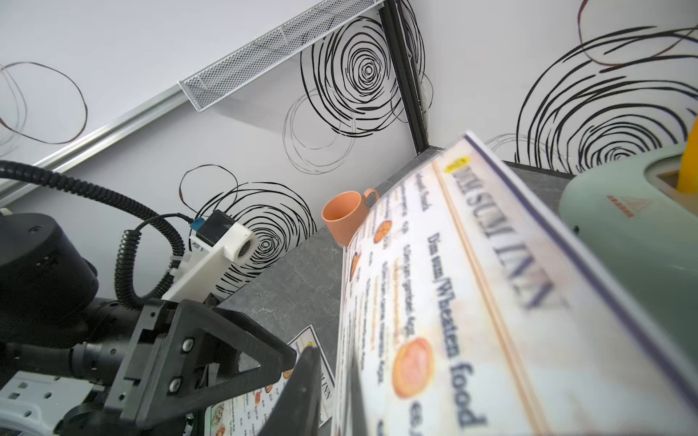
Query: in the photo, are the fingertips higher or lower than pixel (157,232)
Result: lower
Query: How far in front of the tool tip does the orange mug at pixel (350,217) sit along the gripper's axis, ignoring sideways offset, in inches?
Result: 14 in
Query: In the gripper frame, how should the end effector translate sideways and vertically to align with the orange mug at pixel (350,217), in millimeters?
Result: 11 mm right and 118 mm down
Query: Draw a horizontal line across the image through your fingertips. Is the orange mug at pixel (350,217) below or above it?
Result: above
